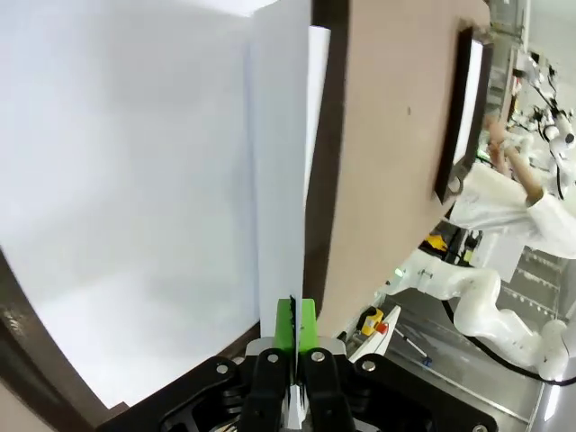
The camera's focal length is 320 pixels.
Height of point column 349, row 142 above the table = 0.0 cm
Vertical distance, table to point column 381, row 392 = 15.3 cm
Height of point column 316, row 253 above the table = 1.7 cm
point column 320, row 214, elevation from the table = 1.7 cm
